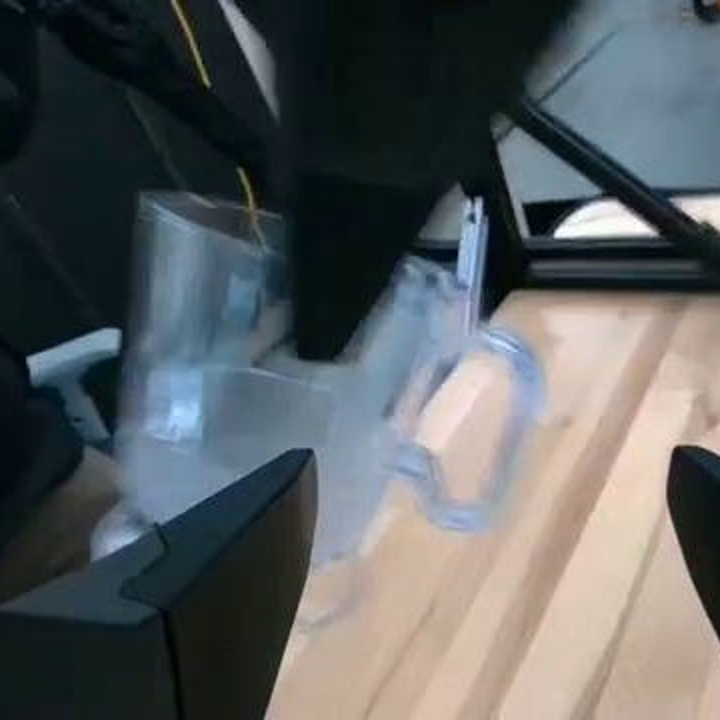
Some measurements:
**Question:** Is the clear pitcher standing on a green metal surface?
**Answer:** No, the surface under the clear pitcher is light-coloured wood.

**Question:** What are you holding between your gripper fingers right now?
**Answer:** Nothing visible

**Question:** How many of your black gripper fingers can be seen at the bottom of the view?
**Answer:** Two

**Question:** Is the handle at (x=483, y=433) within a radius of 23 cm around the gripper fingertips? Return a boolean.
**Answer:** False

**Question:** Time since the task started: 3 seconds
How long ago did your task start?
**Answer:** Your task started 3 seconds ago.

